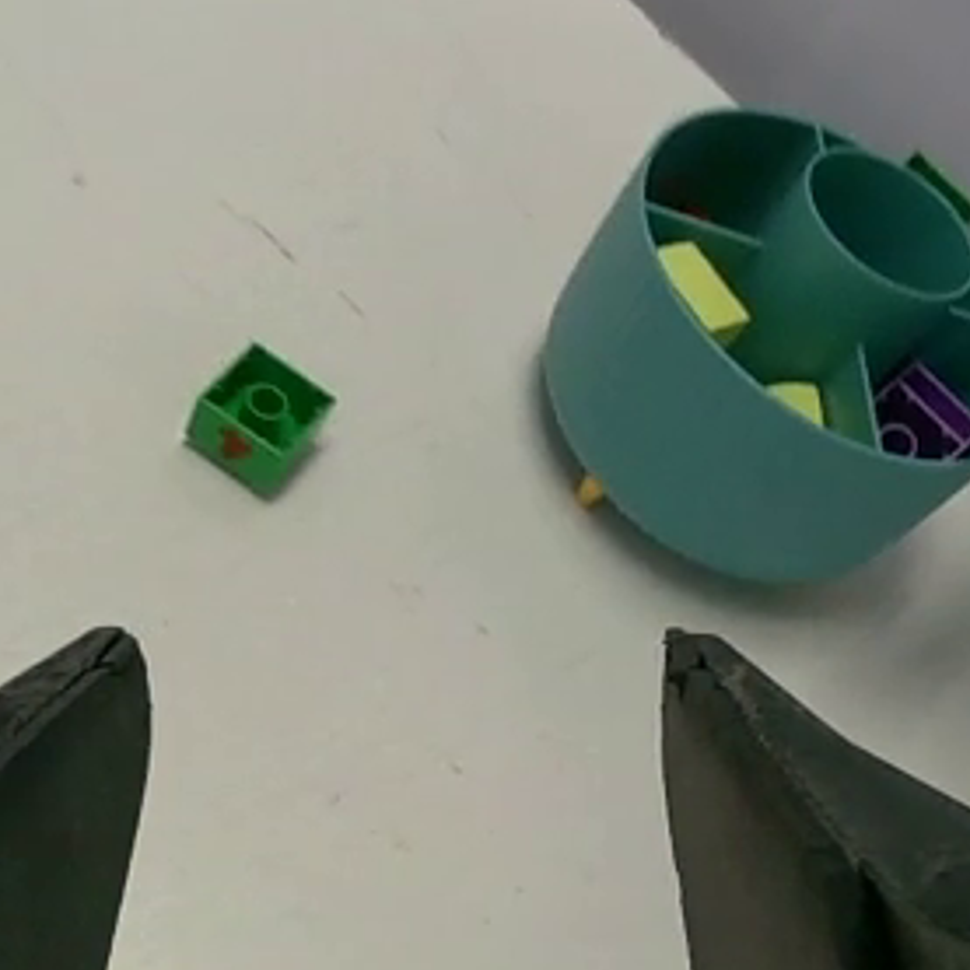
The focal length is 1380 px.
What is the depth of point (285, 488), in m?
0.429
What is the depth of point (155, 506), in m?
0.407
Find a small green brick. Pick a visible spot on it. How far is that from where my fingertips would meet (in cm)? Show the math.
Where the fingertips would meet: pixel (400, 662), depth ≈ 14.9 cm
Small green brick: pixel (253, 421), depth ≈ 41.6 cm
Ahead = object depth - fingertip depth = 41.6 - 14.9 = 26.7 cm
Right of the fingertips ≈ -5.4 cm
Down from the fingertips ≈ -4.2 cm
Total distance = √(ahead² + right² + down²) = √(26.7² + (-5.4)² + (-4.2)²) = 27.6 cm
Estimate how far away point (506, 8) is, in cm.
62.4
